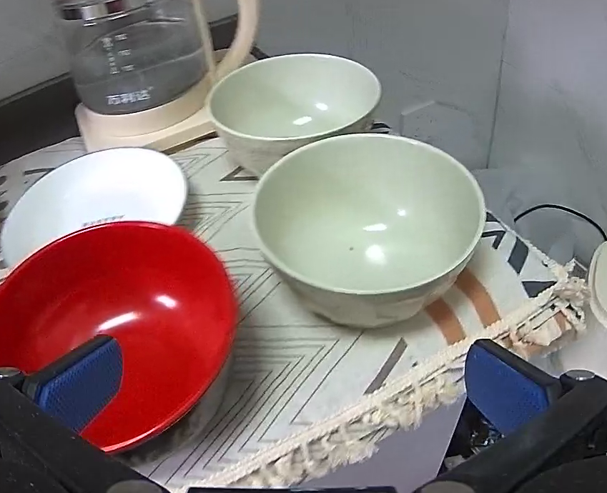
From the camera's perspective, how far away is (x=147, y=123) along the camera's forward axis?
48.8 centimetres

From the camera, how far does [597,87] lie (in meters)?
0.813

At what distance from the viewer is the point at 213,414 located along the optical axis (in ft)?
1.017

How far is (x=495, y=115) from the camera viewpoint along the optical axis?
3.563 feet

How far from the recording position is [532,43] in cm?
90.0

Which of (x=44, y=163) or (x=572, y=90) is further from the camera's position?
(x=572, y=90)

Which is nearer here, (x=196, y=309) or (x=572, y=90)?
(x=196, y=309)

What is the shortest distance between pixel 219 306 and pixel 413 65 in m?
0.729

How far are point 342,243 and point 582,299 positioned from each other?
19.1 cm

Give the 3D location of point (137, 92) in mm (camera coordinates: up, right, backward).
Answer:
(142, -154, -462)

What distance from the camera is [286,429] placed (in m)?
0.308

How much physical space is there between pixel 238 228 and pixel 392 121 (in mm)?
598

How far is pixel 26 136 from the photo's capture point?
21.77 inches

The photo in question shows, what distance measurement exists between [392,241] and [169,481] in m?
0.230

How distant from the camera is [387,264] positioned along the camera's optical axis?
1.261 feet

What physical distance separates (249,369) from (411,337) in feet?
0.350

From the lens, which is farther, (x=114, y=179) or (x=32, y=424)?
(x=114, y=179)

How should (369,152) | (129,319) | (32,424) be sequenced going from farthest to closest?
(369,152) → (129,319) → (32,424)

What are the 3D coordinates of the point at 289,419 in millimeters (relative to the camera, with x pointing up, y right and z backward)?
(-105, -8, -311)

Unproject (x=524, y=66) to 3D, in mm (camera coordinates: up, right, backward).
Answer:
(350, 440, -947)

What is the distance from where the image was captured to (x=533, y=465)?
0.210 ft

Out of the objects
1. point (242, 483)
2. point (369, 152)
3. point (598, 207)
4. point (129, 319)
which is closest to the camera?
point (242, 483)

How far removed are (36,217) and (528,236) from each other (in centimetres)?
91.0
